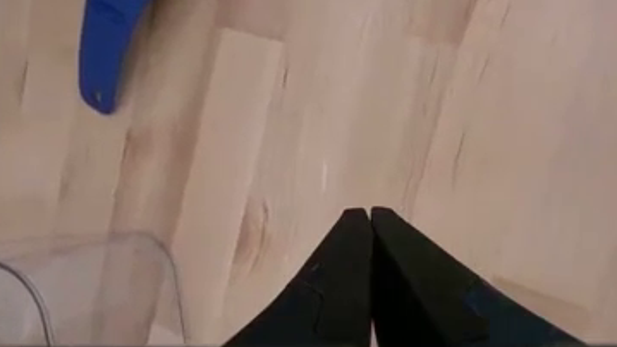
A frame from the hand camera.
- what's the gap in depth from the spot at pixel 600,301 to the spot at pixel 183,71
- 0.070 m
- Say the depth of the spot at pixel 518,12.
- 0.256 m
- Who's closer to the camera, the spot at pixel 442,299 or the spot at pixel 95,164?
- The spot at pixel 442,299
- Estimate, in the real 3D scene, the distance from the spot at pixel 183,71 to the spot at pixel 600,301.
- 0.253 m
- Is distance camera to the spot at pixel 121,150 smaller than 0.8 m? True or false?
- True
